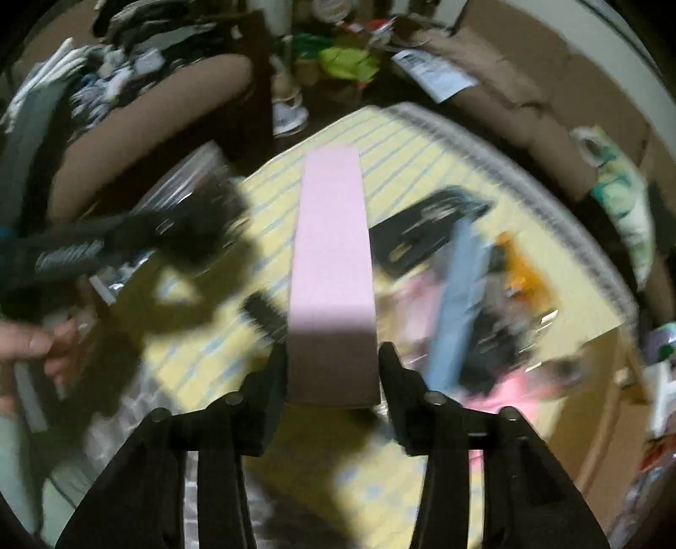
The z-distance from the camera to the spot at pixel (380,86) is 88 cm.
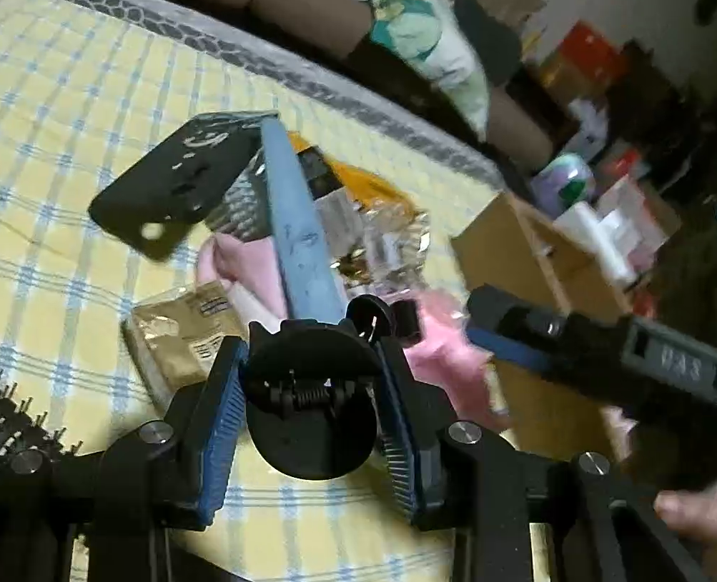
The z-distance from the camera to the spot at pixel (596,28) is 191 cm.
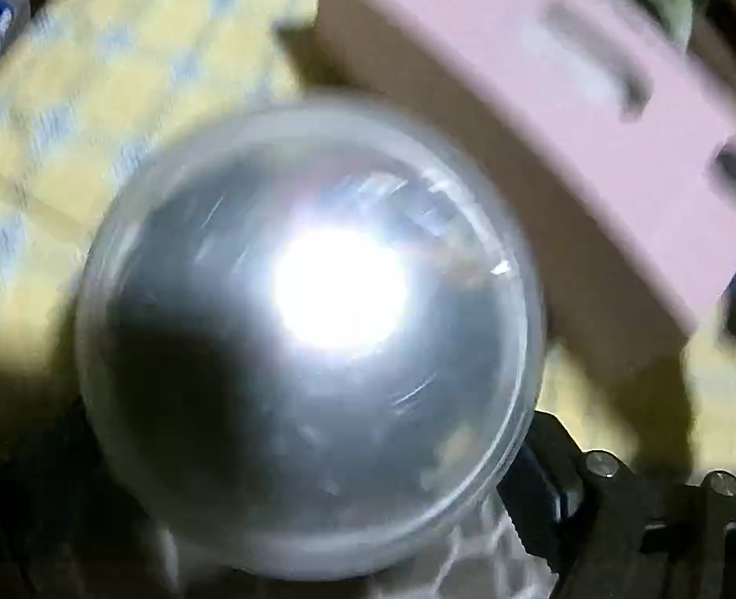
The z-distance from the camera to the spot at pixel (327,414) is 8 cm.
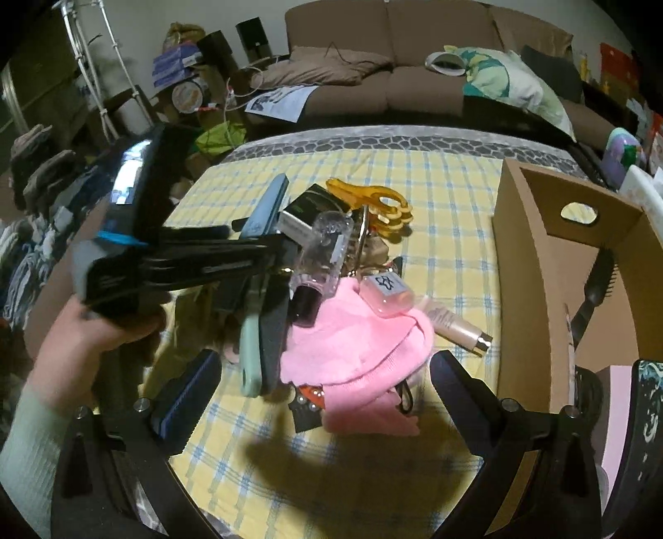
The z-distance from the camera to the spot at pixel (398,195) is 24 cm.
